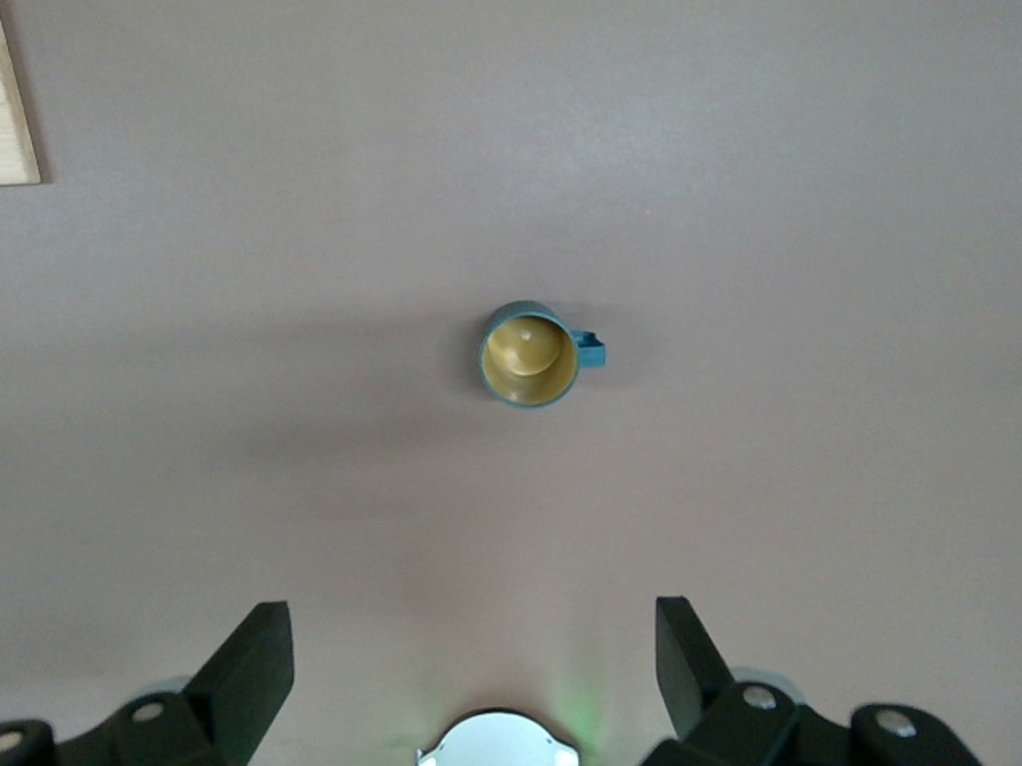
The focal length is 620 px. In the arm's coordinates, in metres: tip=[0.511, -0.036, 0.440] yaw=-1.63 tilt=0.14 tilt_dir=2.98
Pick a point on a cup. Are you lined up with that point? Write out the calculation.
Cup: at (529, 356)
Going straight down, the gripper lands at: (505, 335)
Offset right in the picture ≈ 0.022 m
Offset up in the picture ≈ -0.020 m
Picture right, in the arm's axes = (cos(yaw), sin(yaw)) = (cos(-1.63), sin(-1.63)) = (-0.059, -0.998)
Picture up, in the arm's axes = (-sin(yaw), cos(yaw)) = (0.998, -0.059)
Move = offset right × picture right + offset up × picture up = 0.022 × (-0.059, -0.998) + (-0.020) × (0.998, -0.059) = (-0.021, -0.021) m
Target = tip + move = (0.511, -0.036) + (-0.021, -0.021) = (0.490, -0.057) m
Distance to move = √((-0.021)² + (-0.021)²) = 0.030 m
Lined up (within 0.02 m)? 0.030 ≥ 0.02, so no
